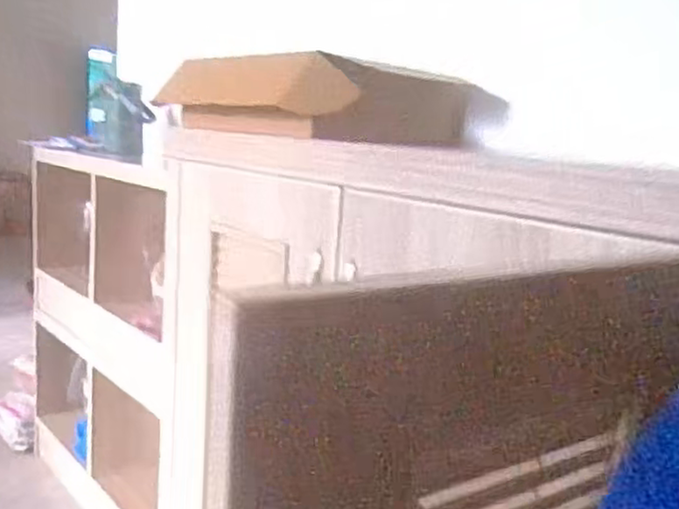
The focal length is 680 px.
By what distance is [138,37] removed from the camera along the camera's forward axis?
2095 mm

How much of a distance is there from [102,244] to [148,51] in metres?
0.806

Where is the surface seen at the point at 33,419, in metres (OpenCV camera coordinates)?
(-0.902, 0.486, 2.003)

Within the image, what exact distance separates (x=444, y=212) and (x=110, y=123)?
1.354 m

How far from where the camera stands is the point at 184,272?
44.32 inches

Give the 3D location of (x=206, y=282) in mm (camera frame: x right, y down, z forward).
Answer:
(-212, 44, 1085)

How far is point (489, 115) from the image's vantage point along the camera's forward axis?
3.375 feet

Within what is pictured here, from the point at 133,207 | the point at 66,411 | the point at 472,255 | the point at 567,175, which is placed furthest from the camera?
the point at 66,411

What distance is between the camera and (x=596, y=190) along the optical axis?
0.566 m

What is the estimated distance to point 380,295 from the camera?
632 millimetres

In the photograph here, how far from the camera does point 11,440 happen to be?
6.652 ft

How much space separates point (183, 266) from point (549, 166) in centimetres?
69.8

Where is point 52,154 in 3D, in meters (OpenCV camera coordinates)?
(-0.767, -0.267, 1.814)

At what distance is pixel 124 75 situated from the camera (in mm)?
2097

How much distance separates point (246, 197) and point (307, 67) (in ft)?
0.765

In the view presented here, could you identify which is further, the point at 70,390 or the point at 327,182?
the point at 70,390

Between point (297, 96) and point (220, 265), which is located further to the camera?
point (220, 265)

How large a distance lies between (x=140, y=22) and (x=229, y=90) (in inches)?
48.66

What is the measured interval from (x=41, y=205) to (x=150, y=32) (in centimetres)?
63.0

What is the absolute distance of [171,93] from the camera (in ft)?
3.759

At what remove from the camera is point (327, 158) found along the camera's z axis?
0.828 meters

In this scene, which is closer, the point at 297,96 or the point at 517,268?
the point at 517,268

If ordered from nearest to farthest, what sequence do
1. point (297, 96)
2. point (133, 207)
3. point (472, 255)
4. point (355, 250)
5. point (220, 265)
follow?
point (472, 255), point (355, 250), point (297, 96), point (220, 265), point (133, 207)
